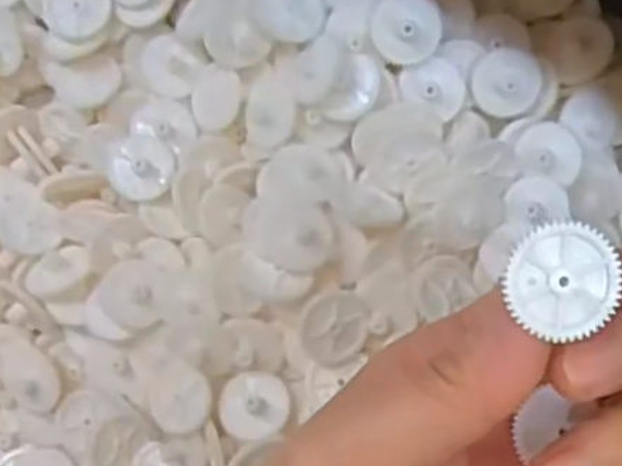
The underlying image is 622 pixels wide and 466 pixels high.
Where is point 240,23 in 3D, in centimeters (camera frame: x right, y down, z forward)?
(-2.2, -6.5, 28.7)

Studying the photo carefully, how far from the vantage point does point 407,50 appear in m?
0.28

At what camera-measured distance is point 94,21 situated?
12.08 inches

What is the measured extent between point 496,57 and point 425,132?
0.03 metres

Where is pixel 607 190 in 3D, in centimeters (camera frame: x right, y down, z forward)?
(9.2, -1.3, 27.6)

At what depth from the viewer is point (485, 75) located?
0.28 meters

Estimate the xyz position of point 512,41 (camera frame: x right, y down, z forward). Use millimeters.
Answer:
(63, -59, 282)

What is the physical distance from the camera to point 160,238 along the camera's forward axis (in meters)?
0.30

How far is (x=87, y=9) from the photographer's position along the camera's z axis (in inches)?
12.06

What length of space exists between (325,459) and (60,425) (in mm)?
160

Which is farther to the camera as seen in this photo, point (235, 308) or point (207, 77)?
point (207, 77)

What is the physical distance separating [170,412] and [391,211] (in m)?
0.09

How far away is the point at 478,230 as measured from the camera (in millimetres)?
273

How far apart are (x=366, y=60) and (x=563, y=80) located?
0.06 m

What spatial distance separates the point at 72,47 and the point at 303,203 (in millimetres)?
100

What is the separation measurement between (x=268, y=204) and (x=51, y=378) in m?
0.10

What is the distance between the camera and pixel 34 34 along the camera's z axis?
31.7 cm

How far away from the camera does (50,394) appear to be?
11.93 inches

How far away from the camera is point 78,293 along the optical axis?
0.30m

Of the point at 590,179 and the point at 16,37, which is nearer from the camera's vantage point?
the point at 590,179

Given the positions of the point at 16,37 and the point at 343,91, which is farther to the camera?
the point at 16,37
